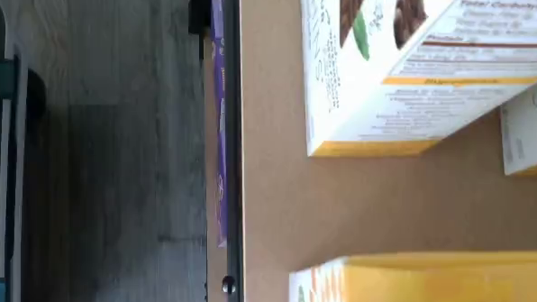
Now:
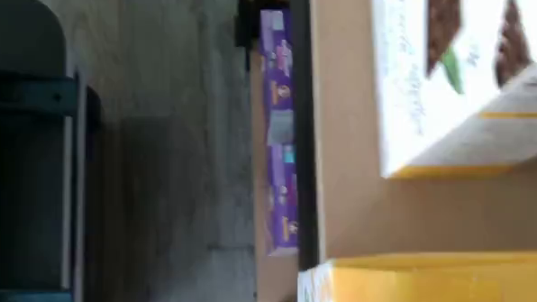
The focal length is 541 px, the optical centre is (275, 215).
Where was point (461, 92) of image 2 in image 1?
[368, 57]
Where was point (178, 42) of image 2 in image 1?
[130, 28]
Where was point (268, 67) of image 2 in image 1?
[218, 53]
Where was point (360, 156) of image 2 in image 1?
[286, 133]
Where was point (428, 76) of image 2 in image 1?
[342, 43]
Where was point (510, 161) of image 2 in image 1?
[431, 138]
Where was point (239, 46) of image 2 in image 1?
[193, 33]
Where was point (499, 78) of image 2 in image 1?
[398, 38]
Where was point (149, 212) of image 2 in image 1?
[97, 201]
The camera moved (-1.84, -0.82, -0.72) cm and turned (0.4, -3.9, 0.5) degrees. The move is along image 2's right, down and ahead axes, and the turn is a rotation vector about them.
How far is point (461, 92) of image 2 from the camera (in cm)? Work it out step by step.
In image 1: (368, 57)
Lens distortion: small
Corrected for the turn = (368, 57) rotated by (-0.4, 3.9, -0.5) degrees = (405, 58)
Parallax in x = 405 − 461 = -56 px
Pixels from centre = 405 − 275 = 130 px
Depth = (focal length × move right − pixels from centre × move ahead) / parallax = (541 × (-1.84) − 130 × (-0.72)) / (-56) = (-995.44 − (-93.6)) / (-56) = -901.84 / (-56) = 16.1 cm
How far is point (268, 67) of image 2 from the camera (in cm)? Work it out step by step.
In image 1: (218, 53)
Lens distortion: small
Corrected for the turn = (218, 53) rotated by (-0.4, 3.9, -0.5) degrees = (254, 58)
Parallax in x = 254 − 268 = -14 px
Pixels from centre = 254 − 275 = -21 px
Depth = (focal length × move right − pixels from centre × move ahead) / parallax = (541 × (-1.84) − (-21) × (-0.72)) / (-14) = (-995.44 − 15.12) / (-14) = -1010.56 / (-14) = 72.2 cm
